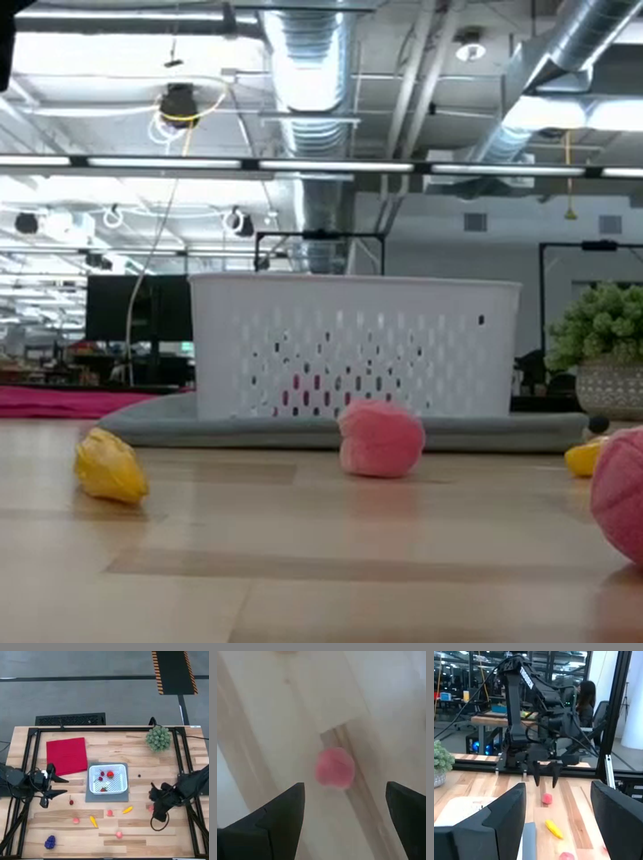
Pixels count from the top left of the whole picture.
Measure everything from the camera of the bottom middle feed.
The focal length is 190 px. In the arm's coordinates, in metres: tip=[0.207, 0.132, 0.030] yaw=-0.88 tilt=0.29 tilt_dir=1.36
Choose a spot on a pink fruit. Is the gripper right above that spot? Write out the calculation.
Pink fruit: at (335, 767)
Where the gripper would land: (349, 776)
Offset right in the picture ≈ -0.010 m
Offset up in the picture ≈ 0.007 m
Picture right, in the arm's axes = (cos(yaw), sin(yaw)) = (cos(-0.88), sin(-0.88)) = (0.637, -0.771)
Picture up, in the arm's axes = (-sin(yaw), cos(yaw)) = (0.771, 0.637)
Move = offset right · picture right + offset up · picture up = -0.010 · (0.637, -0.771) + 0.007 · (0.771, 0.637) = (-0.001, 0.012) m
New position = tip + move = (0.207, 0.132) + (-0.001, 0.012) = (0.206, 0.144) m
Distance to move = √((-0.001)² + 0.012²) = 0.012 m
Lined up (within 0.02 m)? 0.012 < 0.02, so yes
